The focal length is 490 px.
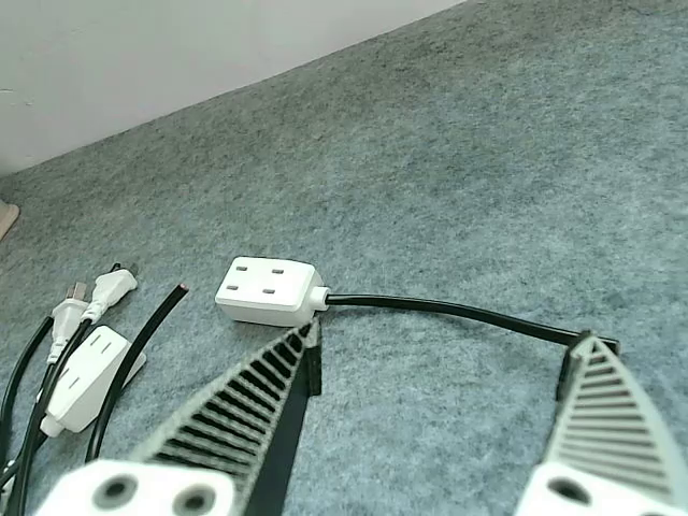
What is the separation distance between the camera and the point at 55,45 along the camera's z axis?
16.15 inches

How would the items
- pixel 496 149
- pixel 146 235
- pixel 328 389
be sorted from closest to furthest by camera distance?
pixel 328 389 → pixel 496 149 → pixel 146 235

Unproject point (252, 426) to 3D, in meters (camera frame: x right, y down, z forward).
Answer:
(-0.016, 0.033, 0.093)

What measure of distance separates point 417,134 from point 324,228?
8.4 centimetres

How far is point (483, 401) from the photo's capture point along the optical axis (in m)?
0.18

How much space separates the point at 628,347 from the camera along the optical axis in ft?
0.58

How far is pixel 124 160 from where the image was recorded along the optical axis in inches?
15.99

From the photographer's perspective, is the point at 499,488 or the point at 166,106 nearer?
the point at 499,488

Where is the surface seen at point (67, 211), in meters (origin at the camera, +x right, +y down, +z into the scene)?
(-0.212, -0.033, 0.388)

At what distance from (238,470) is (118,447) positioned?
0.17m

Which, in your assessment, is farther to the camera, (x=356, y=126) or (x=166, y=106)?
(x=166, y=106)

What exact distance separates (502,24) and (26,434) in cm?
37.7

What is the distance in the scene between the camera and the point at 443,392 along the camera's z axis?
18.9 centimetres

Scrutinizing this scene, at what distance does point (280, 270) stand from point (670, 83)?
0.733 ft

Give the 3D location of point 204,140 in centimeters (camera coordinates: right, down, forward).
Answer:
(-10.2, -8.8, 38.3)

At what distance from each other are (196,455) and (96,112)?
17.54 inches

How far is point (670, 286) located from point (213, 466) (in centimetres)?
18.2

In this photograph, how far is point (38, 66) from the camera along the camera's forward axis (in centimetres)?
42.3

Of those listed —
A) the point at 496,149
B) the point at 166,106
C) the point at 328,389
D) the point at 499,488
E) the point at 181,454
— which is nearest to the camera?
the point at 181,454

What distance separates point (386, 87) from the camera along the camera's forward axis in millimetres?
342

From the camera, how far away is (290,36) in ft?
1.33

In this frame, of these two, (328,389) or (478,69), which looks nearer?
(328,389)

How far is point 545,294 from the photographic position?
20.2 centimetres
